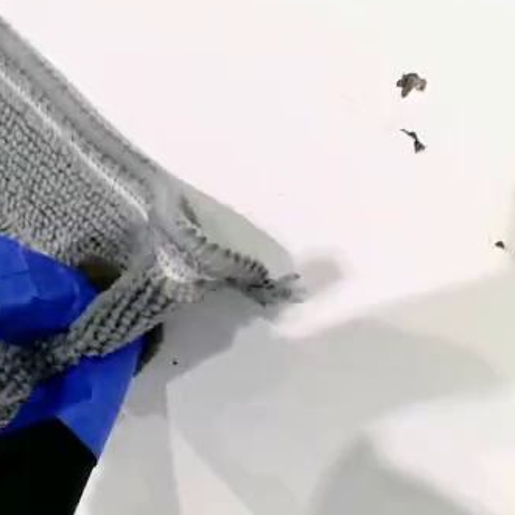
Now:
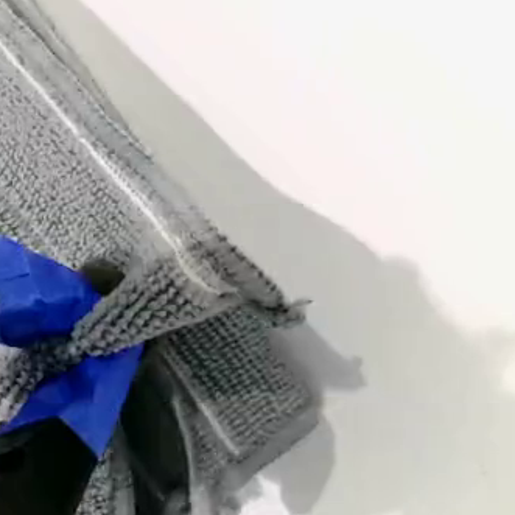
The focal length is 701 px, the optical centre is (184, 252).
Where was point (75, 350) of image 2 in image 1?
moved
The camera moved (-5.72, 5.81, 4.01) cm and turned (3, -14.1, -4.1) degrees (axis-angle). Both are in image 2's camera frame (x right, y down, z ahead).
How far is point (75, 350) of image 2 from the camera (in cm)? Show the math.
Same point in image 1: it moved, so can't triangulate
Depth ≈ 13.2 cm
